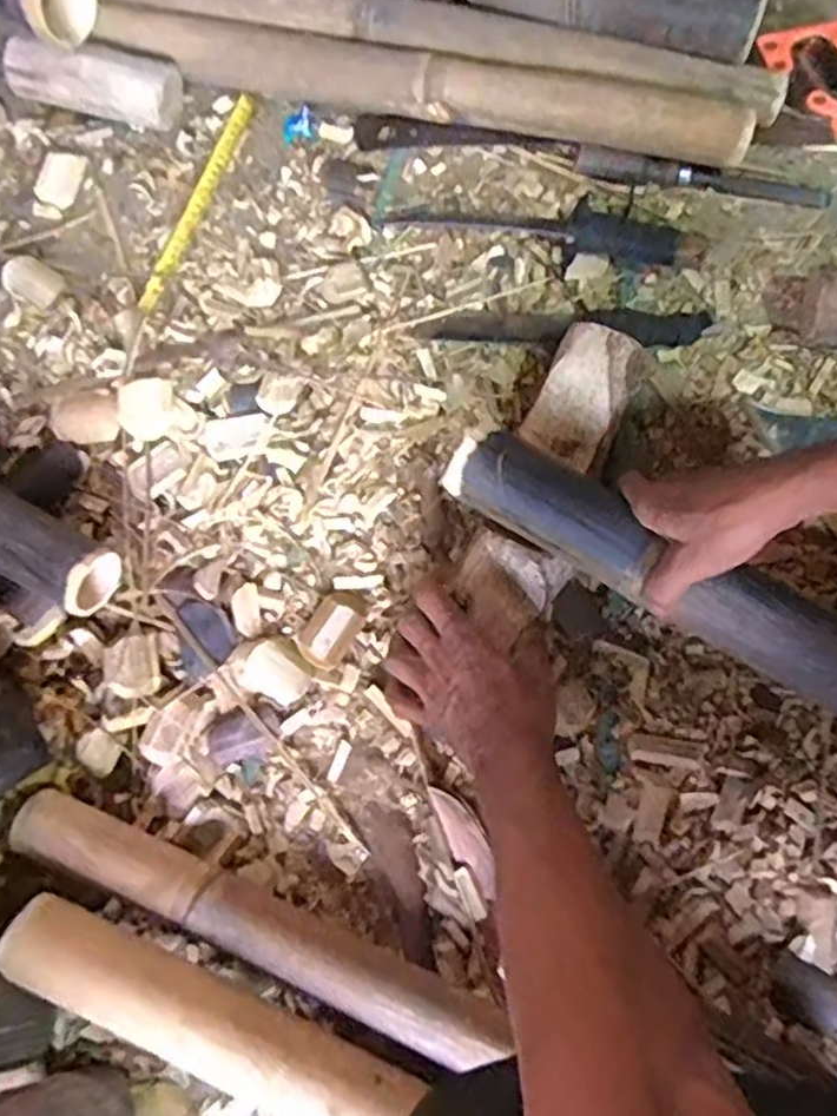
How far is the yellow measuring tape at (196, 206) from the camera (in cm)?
74.4
